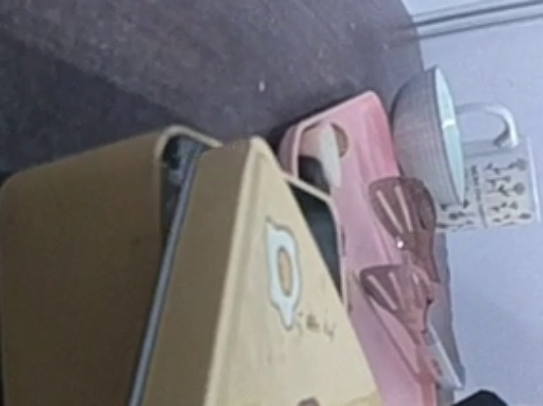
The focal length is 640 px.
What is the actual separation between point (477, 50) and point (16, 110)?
0.808m

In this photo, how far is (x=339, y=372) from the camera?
14.6 centimetres

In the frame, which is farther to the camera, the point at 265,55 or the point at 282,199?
the point at 265,55

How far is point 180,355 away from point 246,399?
0.045ft

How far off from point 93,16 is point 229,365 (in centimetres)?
15.2

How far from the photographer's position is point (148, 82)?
0.733 ft

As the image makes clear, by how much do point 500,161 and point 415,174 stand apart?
0.146 meters

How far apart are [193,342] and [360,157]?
37.6 cm

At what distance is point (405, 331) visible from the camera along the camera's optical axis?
0.449 metres

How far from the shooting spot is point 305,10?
0.403m

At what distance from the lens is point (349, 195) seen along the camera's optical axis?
0.411 metres

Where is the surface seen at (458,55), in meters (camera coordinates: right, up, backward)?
(0.267, 0.211, -0.870)

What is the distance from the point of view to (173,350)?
0.084m

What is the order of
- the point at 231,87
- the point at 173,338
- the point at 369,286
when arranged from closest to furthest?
the point at 173,338 < the point at 231,87 < the point at 369,286

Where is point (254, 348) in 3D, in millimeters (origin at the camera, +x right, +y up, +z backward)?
(-2, -22, -95)

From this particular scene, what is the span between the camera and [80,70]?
0.619 feet

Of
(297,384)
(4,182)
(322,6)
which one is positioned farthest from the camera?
(322,6)

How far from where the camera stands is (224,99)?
0.276 meters

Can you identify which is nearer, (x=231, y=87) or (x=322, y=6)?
(x=231, y=87)

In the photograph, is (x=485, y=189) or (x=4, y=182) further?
(x=485, y=189)

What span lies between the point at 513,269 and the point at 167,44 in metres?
0.665

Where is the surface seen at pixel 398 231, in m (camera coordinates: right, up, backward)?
(0.096, -0.020, -0.479)

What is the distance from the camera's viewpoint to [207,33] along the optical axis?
272mm
